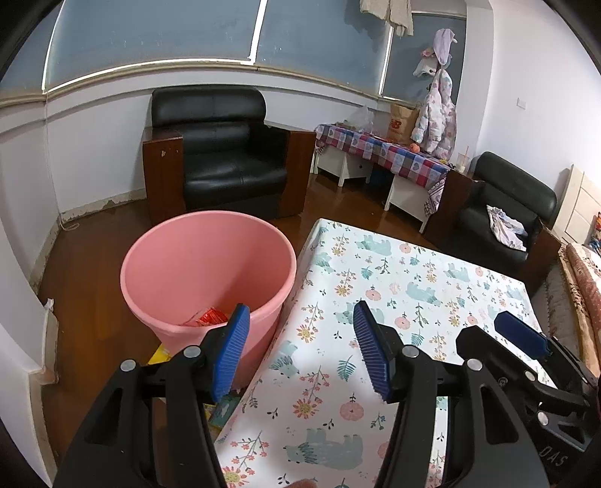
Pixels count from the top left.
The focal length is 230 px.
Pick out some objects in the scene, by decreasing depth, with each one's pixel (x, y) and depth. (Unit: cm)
clear plastic bag: [362, 119]; 177.3 cm
brown paper bag: [403, 120]; 159.2 cm
white cloth: [435, 130]; 140.8 cm
plaid tablecloth: [425, 172]; 136.6 cm
black leather armchair: [232, 160]; 117.0 cm
red plastic wrapper: [212, 316]; 38.9 cm
pink plastic bucket: [186, 265]; 35.1 cm
bed: [311, 408]; 17.1 cm

